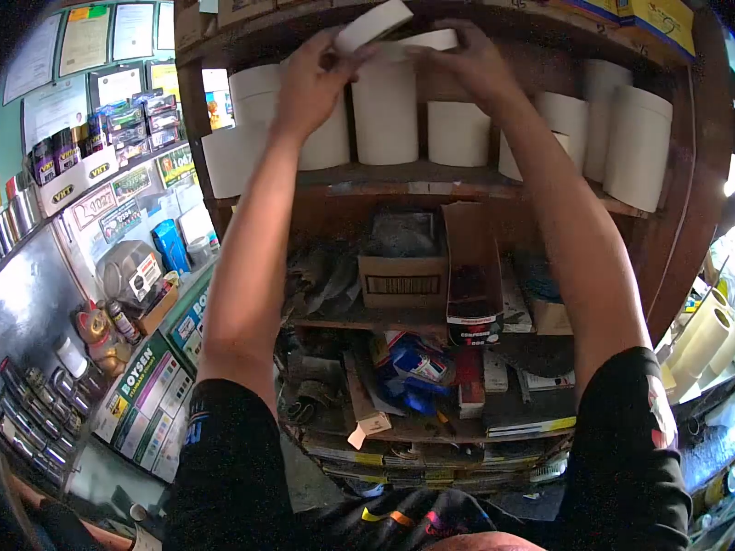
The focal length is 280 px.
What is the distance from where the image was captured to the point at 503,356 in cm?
54.9

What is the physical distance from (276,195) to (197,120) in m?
0.225

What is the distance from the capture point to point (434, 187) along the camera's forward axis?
0.322 m

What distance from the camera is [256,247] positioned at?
0.258 meters

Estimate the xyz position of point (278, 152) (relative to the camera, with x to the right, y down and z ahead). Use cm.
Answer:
(-8.7, -12.1, 24.7)

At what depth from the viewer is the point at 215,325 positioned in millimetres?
253

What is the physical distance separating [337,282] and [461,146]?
294 mm

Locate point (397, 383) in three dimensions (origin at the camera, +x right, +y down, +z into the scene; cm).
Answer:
(5.9, 21.5, 53.0)

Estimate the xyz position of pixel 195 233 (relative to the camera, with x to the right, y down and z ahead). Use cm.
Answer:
(-80.2, -20.3, 112.7)

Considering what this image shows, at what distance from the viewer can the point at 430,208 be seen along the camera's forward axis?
492mm

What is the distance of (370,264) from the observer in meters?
0.465

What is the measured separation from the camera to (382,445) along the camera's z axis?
2.017 feet

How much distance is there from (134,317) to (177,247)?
1.281 ft

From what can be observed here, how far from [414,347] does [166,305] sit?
3.077 ft

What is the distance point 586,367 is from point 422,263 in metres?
0.312

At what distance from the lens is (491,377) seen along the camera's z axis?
0.532 m

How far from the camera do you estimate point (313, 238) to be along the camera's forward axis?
1.803 ft

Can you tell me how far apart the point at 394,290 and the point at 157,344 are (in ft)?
3.347
